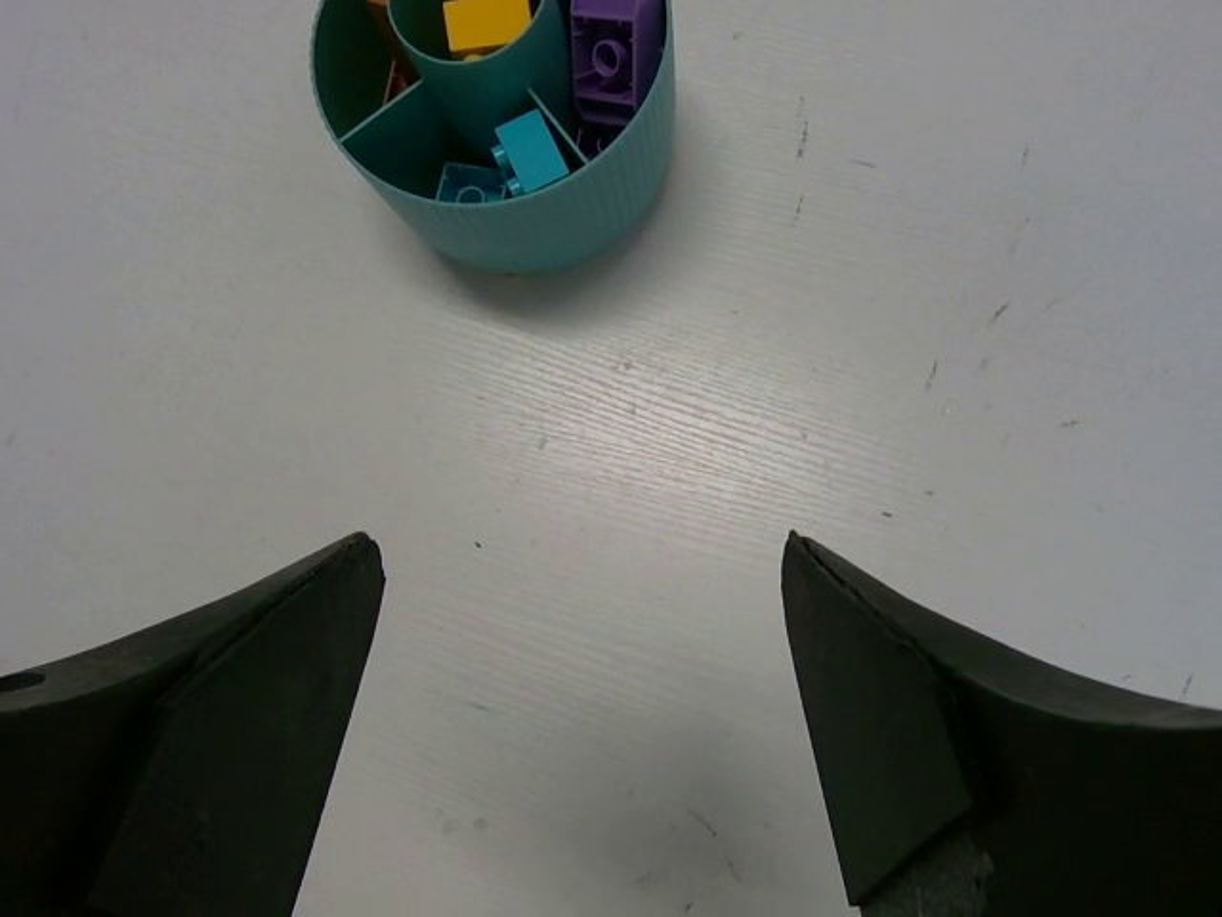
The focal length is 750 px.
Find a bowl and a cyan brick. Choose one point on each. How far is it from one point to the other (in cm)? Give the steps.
Bowl: pixel (556, 228), depth ≈ 30.9 cm
Cyan brick: pixel (529, 151), depth ≈ 28.9 cm
Difference across the image ≈ 2.5 cm
Depth difference = 30.9 − 28.9 = 2.0 cm
Straight-line distance = √(difference across the image² + depth difference²) = √(2.5² + 2.0²) = 3.2 cm
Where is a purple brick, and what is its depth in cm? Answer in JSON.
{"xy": [615, 42], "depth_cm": 29.4}
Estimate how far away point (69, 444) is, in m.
0.403
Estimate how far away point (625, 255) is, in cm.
37.6
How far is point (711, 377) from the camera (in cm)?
36.2
